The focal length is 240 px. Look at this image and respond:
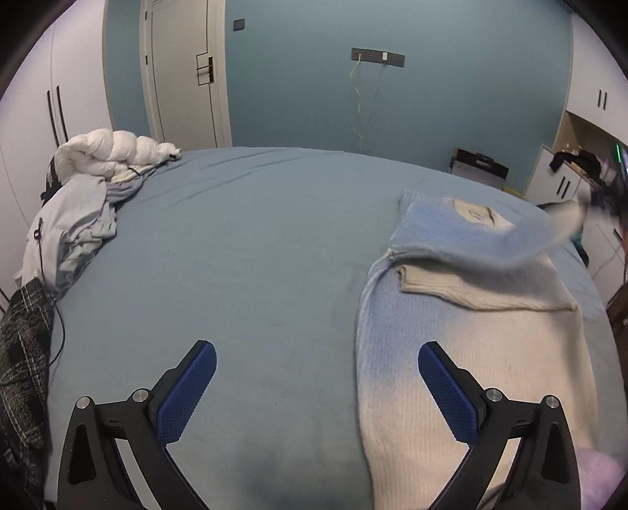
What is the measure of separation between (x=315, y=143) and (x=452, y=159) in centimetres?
101.4

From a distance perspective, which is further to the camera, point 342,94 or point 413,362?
point 342,94

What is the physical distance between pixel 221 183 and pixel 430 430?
73.9 cm

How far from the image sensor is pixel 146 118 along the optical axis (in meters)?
1.519

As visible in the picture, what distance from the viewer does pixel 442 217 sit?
53.2 centimetres

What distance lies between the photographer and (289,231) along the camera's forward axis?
1.591 ft

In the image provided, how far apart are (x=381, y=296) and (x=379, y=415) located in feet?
0.599

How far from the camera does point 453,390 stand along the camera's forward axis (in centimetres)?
7.2

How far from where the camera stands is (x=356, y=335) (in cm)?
33.1

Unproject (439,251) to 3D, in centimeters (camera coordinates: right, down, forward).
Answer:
(21.6, -3.2, 39.2)

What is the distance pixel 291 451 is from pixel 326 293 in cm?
24.0

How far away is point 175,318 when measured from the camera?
0.333 metres

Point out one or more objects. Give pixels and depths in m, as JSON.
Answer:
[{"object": "blue bed", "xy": [235, 255], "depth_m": 0.434}]

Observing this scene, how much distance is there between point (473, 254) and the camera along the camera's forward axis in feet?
1.430

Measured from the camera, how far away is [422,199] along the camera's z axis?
545 mm

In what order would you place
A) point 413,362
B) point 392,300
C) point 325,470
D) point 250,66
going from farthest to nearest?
point 250,66
point 392,300
point 413,362
point 325,470

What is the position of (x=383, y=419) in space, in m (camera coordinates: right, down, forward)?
(0.075, 0.173, 0.232)

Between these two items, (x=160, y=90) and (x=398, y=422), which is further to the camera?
(x=160, y=90)
